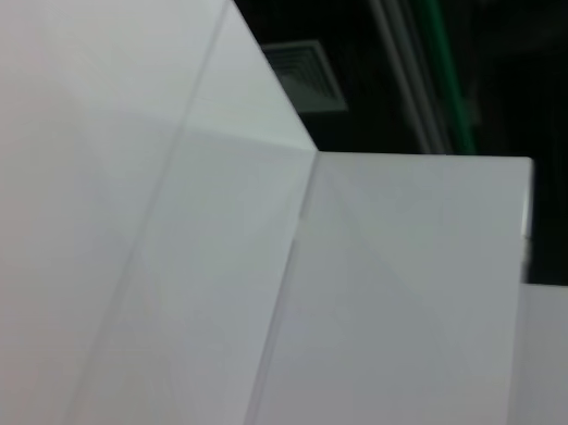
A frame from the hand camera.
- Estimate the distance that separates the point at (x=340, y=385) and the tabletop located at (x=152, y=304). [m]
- ~0.386 m
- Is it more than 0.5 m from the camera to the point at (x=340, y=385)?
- yes
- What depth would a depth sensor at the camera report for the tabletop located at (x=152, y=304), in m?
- Estimated at 0.849 m.
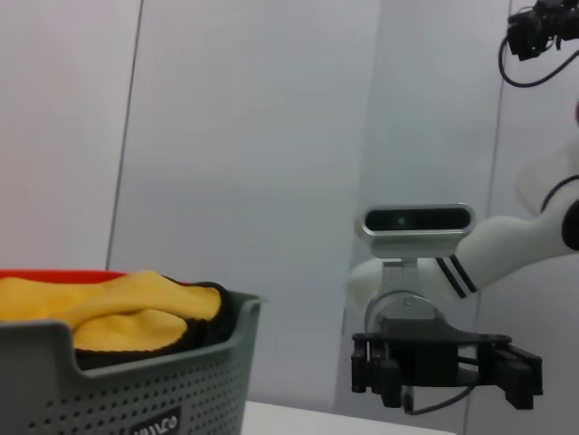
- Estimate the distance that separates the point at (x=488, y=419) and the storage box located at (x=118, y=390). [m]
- ~0.726 m
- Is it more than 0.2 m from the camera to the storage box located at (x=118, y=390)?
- yes
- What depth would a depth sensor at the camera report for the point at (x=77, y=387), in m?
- Estimated at 0.350 m.
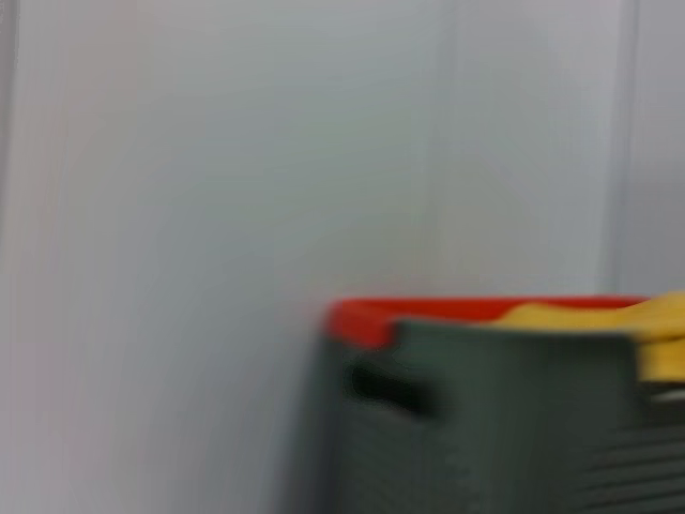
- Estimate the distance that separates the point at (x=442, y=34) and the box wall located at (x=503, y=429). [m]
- ~0.384 m
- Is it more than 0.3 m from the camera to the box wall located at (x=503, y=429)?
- yes
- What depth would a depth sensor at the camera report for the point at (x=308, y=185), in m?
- Estimated at 0.521 m.
